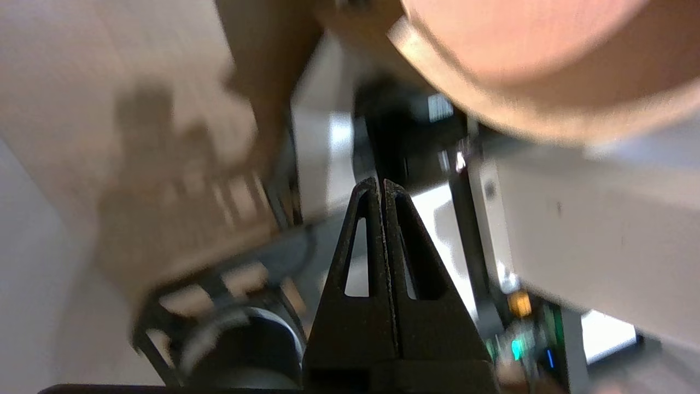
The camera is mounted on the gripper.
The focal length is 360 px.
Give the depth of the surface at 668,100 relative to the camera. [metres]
Roughly 0.214 m.
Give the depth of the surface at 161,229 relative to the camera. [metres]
Roughly 0.860 m.
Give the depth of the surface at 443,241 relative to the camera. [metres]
Roughly 0.343 m.
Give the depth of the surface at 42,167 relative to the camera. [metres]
Roughly 0.733 m.
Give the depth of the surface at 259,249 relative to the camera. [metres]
Roughly 0.308 m.
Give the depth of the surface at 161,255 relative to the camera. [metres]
Roughly 0.893 m.
